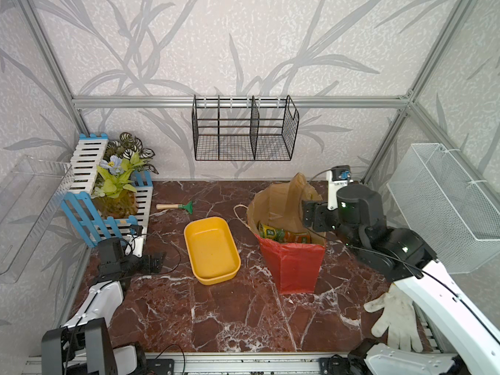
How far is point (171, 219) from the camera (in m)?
1.103
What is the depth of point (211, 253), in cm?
99.0
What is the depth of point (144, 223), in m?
1.074
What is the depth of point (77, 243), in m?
1.040
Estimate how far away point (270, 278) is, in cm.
93.7
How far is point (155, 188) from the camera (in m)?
1.210
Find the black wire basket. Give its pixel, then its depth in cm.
(223, 128), 107.6 cm
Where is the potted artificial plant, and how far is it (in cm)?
(117, 195), 92.3 cm
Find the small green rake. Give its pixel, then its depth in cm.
(189, 207), 116.1 cm
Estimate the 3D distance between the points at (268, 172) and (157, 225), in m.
0.548
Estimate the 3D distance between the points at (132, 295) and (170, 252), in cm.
19.4
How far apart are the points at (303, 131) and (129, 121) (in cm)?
68.3
